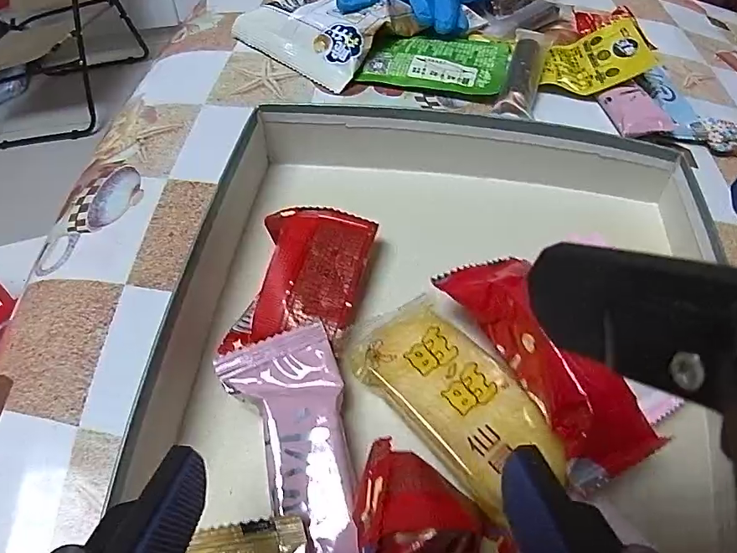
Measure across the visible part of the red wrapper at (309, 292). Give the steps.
Real size ≈ 3.3 cm
Edge pixels: (265, 276), (354, 309)
Size in pixels = √((354 − 265)² + (309 − 276)²) = 95 px
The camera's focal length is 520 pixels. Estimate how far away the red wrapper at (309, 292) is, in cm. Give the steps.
Distance = focal length × real size / size in pixels = 520 × 3.3 / 95 = 18.1 cm
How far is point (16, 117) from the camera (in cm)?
125.9
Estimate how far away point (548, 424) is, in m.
0.153
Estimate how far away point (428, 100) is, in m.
0.273
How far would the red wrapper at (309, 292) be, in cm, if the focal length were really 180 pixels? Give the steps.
Distance = focal length × real size / size in pixels = 180 × 3.3 / 95 = 6.3 cm
